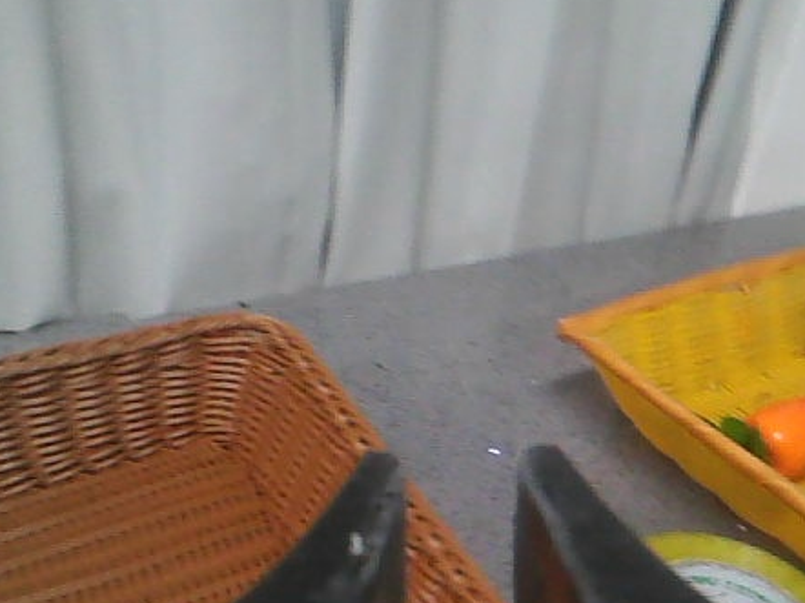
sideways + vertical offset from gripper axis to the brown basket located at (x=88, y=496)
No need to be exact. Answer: It's 17 cm left and 16 cm down in the gripper's frame.
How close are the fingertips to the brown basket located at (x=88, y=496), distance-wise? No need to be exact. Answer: 36 cm in a straight line.
